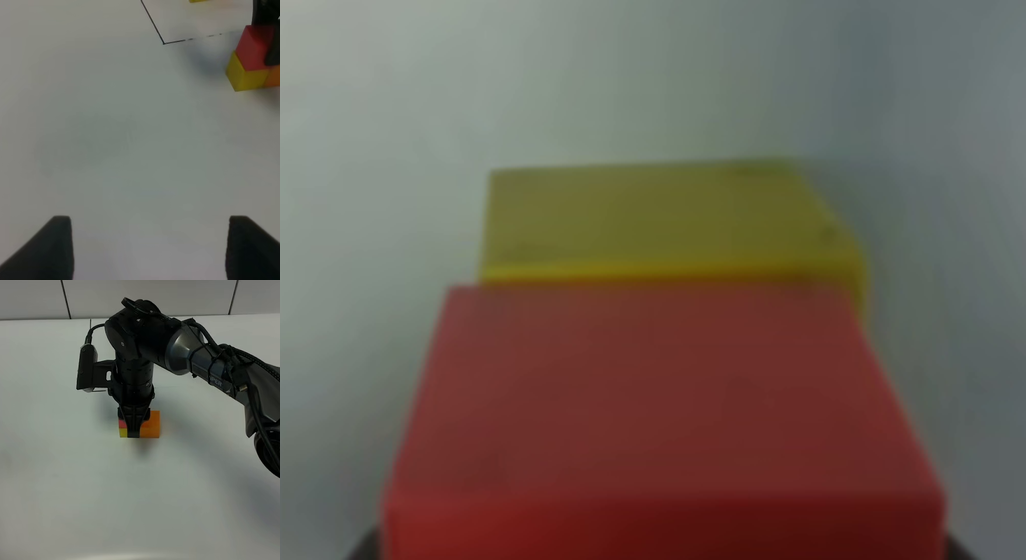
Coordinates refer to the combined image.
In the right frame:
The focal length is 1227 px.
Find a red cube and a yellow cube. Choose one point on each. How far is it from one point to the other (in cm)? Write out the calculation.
Red cube: at (659, 499), depth ≈ 9.7 cm
Yellow cube: at (651, 221), depth ≈ 14.4 cm
Gap across the image ≈ 2.4 cm
Depth gap = 14.4 - 9.7 = 4.7 cm
Straight-line distance = √(gap across the image² + depth gap²) = √(2.4² + 4.7²) = 5.3 cm
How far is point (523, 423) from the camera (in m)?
0.11
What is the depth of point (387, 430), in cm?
17.2
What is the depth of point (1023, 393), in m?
0.18
